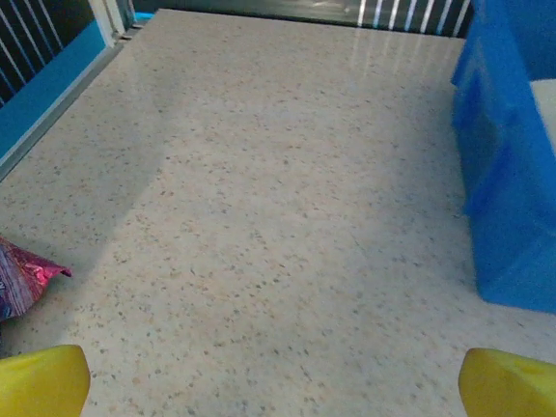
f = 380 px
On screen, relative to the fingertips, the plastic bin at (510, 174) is higher.
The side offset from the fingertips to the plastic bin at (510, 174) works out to 5.1 inches to the right.
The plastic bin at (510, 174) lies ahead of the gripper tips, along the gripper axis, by 5.1 inches.
